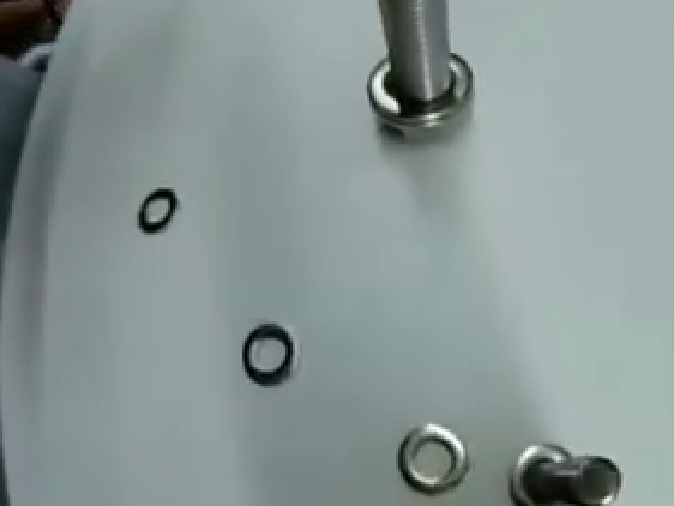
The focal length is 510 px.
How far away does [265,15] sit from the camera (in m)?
0.23

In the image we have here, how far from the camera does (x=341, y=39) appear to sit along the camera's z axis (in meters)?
0.21

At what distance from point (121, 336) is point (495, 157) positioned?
0.480 feet

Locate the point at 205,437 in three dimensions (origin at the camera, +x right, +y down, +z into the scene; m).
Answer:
(-0.044, 0.056, 0.149)

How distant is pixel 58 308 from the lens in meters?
0.19

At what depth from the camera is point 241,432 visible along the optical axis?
0.483 ft

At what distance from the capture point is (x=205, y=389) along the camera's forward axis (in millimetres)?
156

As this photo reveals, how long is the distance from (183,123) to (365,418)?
0.482 feet

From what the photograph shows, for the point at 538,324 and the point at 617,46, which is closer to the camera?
the point at 538,324

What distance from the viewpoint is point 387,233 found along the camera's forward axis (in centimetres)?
16.3

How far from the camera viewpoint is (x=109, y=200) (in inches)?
8.05

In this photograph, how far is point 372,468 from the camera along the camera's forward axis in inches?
5.22

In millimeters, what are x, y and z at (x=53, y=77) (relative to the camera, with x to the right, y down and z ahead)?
(-181, -113, 270)

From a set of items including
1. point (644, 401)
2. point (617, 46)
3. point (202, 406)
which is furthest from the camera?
point (617, 46)

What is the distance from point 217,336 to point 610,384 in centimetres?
12.3

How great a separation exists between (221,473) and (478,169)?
0.13 m

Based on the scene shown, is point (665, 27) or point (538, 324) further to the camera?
point (665, 27)

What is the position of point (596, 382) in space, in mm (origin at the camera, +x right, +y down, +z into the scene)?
(72, 36, 126)

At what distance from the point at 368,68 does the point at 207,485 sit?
163 millimetres

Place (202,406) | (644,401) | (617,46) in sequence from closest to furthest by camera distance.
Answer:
(644,401)
(202,406)
(617,46)

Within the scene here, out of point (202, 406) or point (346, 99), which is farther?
point (346, 99)

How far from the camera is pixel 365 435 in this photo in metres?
0.14

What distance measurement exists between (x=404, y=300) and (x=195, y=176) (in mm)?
99
